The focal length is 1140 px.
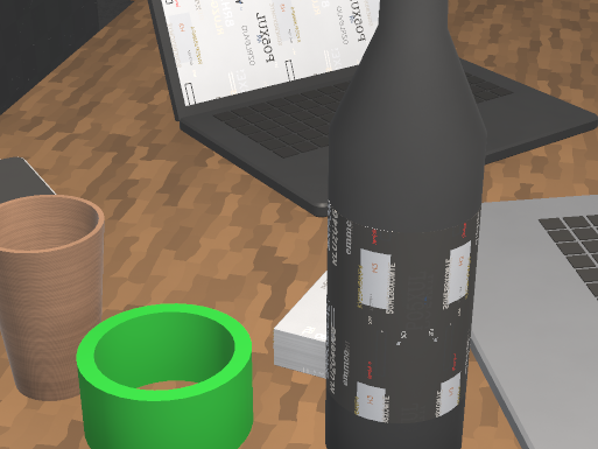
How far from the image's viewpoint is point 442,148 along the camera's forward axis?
51.3 centimetres

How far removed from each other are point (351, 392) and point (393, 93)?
16.2 centimetres

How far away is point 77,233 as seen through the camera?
67.1cm

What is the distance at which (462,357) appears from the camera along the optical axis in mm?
580

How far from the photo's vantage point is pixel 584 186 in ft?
3.01

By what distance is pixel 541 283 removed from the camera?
2.481ft

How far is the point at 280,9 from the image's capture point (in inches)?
41.79

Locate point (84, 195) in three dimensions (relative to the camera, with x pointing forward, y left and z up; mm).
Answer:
(902, 168, 23)

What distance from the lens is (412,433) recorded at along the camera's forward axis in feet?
1.91

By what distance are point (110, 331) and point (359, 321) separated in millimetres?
160

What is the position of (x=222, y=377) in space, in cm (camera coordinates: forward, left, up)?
(60.2, 4.0, -8.0)

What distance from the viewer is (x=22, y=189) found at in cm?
89.2

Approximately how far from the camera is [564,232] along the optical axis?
81.9 centimetres

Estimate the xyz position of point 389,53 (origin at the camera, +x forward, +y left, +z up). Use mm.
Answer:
(511, -41, 77)
